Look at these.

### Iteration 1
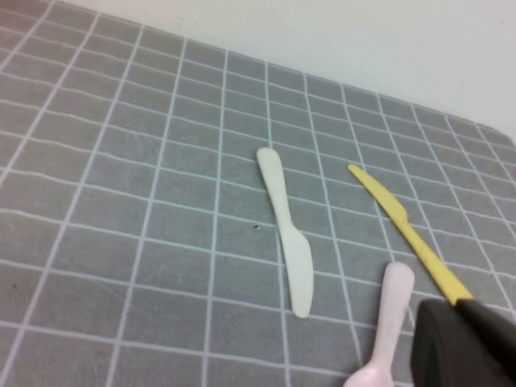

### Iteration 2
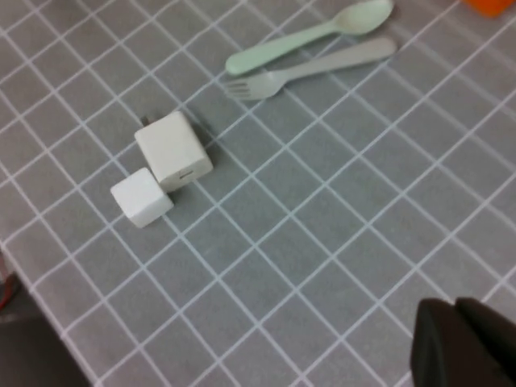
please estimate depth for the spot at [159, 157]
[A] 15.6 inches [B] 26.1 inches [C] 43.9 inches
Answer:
A
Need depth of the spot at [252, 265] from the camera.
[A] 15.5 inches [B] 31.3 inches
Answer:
A
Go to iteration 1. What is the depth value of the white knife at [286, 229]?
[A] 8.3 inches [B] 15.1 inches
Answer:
B
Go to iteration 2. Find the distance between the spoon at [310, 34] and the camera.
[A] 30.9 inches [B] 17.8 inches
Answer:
B
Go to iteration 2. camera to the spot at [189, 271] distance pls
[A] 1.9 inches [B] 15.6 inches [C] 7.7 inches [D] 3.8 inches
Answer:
B
